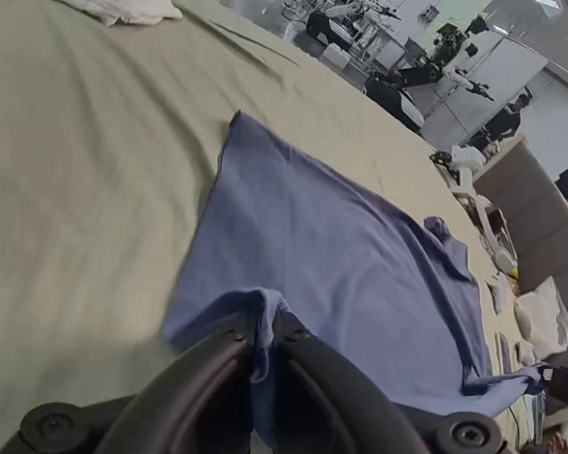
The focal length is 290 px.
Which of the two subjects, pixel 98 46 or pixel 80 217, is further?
pixel 98 46

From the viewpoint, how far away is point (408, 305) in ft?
1.300

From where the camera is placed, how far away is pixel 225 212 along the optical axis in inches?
11.39

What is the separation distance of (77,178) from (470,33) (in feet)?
10.513

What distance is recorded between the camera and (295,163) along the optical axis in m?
0.406

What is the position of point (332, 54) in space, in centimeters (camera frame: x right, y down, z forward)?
(61.6, -206.2, 302.0)

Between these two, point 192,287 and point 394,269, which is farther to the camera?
point 394,269

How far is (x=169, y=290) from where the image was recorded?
0.220 metres

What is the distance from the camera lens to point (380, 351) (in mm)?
318

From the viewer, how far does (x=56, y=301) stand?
0.160 m

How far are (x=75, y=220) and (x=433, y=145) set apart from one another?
3552mm

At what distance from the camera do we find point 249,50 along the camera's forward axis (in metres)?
0.582

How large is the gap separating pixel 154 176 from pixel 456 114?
11.733ft

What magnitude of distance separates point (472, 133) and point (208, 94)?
304.6 centimetres

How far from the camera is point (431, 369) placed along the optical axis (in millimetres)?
357

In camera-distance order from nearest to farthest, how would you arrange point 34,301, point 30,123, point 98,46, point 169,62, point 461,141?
point 34,301 → point 30,123 → point 98,46 → point 169,62 → point 461,141

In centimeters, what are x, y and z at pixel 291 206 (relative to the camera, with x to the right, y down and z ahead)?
(1.0, -2.6, 35.6)

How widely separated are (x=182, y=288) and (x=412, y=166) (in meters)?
0.778

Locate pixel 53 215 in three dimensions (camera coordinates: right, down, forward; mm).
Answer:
(-187, -4, 185)

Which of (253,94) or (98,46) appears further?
(253,94)

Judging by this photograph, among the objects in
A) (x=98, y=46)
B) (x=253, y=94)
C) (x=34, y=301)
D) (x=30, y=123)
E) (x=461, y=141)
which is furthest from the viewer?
(x=461, y=141)

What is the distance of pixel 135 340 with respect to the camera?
185 mm

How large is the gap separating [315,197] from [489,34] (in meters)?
4.222
